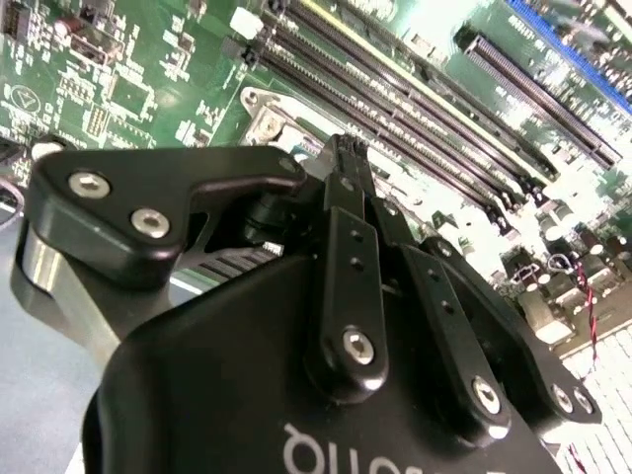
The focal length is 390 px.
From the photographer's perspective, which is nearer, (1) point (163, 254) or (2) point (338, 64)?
(1) point (163, 254)

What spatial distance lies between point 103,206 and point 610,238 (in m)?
0.238

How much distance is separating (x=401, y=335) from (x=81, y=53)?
154 mm

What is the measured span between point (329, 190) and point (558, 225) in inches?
5.54

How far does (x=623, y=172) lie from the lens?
18.3 cm

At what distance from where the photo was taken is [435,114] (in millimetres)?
166

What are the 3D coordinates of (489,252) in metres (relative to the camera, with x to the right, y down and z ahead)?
(0.097, 0.009, 0.217)

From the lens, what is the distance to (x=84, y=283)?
71 mm

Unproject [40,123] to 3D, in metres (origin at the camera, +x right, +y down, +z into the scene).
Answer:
(-0.128, -0.052, 0.181)

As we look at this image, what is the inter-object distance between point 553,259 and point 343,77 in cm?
14.5

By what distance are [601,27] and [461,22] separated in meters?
0.061

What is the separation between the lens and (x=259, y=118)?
0.553 feet

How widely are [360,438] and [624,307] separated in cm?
20.5

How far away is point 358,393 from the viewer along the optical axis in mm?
65

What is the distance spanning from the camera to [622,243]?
0.678 ft

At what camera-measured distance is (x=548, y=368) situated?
0.312 feet

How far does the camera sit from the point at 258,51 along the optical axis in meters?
0.147

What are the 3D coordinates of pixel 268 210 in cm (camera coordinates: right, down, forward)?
(-1.3, -0.7, 11.4)

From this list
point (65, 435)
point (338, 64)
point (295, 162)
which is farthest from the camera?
point (65, 435)

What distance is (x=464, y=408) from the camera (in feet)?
0.225

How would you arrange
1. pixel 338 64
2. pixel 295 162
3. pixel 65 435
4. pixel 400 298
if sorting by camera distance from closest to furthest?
pixel 400 298 < pixel 295 162 < pixel 338 64 < pixel 65 435

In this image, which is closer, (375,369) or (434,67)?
(375,369)

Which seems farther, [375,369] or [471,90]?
[471,90]
